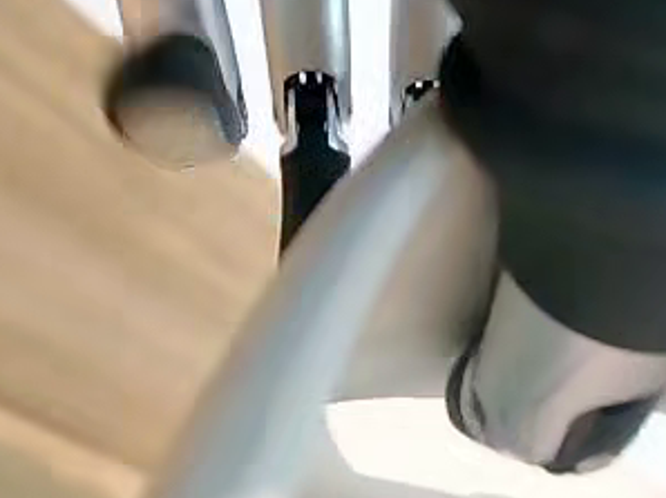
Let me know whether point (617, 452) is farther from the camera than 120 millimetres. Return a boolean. False
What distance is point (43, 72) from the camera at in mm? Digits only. 135
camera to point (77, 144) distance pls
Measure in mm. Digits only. 141
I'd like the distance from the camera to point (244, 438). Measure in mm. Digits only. 58
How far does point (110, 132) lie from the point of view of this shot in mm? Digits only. 140
